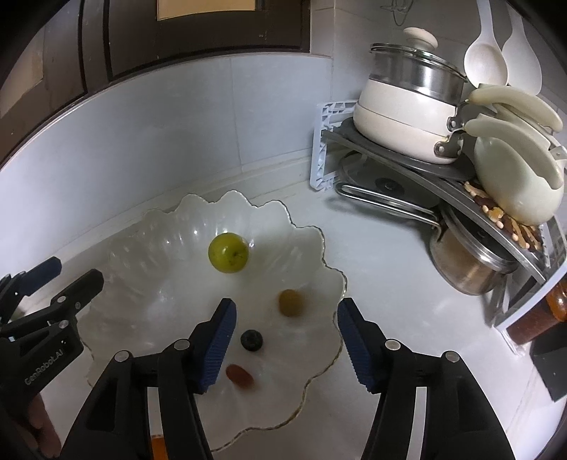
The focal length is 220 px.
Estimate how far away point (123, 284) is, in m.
0.213
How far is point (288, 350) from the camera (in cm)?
18.9
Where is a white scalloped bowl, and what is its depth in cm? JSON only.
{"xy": [162, 283], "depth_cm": 24.6}
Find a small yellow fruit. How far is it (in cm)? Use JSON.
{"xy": [229, 248], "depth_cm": 23.9}
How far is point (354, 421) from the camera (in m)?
0.152
